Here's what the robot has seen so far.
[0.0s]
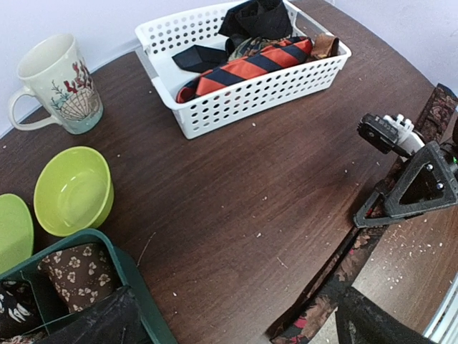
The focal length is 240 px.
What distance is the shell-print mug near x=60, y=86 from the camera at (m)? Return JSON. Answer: {"estimate_m": 0.231}
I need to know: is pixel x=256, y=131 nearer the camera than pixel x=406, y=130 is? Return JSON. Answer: {"estimate": false}
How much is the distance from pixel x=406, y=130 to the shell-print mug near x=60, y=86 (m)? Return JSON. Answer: {"estimate_m": 0.428}
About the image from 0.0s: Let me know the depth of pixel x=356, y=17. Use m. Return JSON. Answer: {"estimate_m": 0.590}
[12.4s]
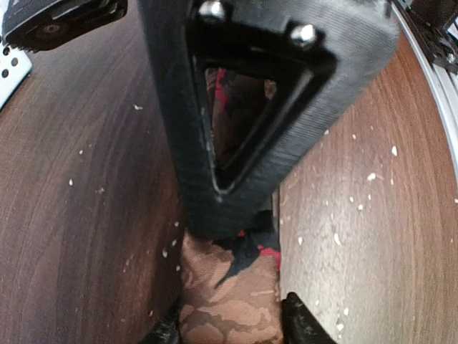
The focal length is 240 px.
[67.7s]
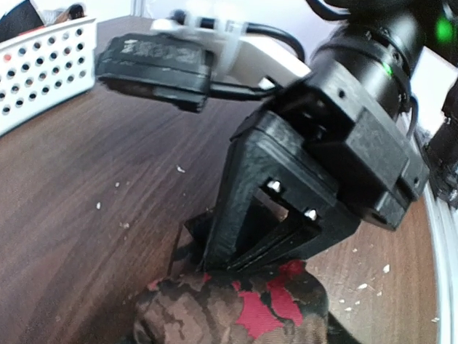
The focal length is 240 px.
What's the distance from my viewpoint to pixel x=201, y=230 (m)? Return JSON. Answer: {"estimate_m": 0.145}
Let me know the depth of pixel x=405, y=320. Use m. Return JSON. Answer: {"estimate_m": 0.122}
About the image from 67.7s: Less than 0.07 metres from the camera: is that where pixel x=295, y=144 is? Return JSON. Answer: {"estimate": false}
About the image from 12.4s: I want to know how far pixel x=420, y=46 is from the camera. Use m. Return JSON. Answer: {"estimate_m": 0.201}
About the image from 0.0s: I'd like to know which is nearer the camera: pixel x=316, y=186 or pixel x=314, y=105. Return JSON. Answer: {"estimate": "pixel x=316, y=186"}
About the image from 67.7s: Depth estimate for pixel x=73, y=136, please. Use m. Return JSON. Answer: {"estimate_m": 0.186}
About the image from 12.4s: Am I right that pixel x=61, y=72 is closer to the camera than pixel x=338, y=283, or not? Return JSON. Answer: {"estimate": false}
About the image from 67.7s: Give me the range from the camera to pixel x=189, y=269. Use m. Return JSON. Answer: {"estimate_m": 0.127}
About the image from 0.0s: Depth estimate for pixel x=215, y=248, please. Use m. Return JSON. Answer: {"estimate_m": 0.273}
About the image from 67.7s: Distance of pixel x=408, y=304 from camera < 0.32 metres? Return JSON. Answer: {"estimate": true}
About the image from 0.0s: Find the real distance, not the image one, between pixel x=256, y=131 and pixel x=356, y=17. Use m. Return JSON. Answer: {"estimate_m": 0.624}
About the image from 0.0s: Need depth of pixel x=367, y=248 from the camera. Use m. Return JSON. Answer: {"estimate_m": 0.268}
